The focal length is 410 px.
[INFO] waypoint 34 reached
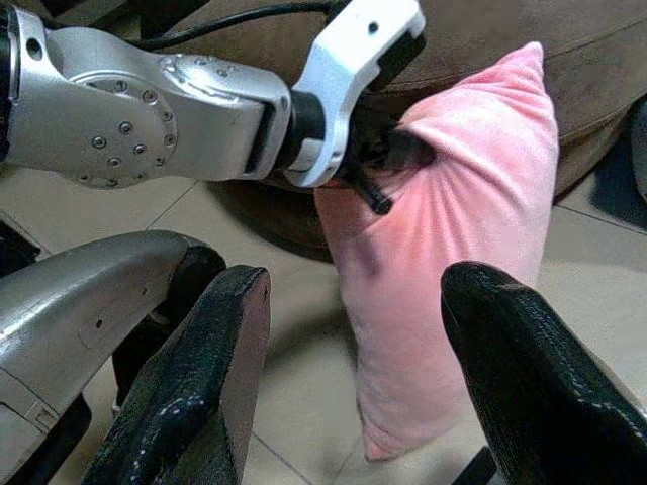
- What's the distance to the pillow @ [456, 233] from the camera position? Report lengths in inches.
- 13.3in.
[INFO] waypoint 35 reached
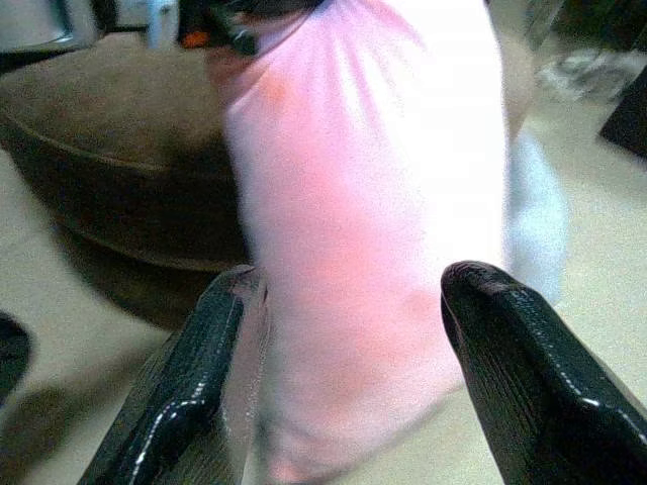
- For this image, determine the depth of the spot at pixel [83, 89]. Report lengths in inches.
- 15.5in.
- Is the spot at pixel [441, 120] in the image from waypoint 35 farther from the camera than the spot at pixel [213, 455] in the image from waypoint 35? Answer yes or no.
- Yes.
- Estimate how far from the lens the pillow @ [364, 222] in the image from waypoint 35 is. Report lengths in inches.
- 10.4in.
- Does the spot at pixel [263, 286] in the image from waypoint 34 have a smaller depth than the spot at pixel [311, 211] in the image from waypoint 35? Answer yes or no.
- Yes.
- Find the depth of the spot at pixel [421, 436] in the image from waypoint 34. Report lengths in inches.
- 18.1in.
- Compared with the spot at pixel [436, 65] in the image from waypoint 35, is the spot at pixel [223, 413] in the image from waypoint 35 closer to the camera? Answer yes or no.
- Yes.
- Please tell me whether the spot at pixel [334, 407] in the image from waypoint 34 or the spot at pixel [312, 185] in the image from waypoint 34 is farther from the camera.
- The spot at pixel [334, 407] in the image from waypoint 34.
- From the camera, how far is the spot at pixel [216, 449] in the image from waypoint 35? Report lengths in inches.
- 2.5in.
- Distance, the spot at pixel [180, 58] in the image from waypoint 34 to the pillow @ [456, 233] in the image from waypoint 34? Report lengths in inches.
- 9.5in.
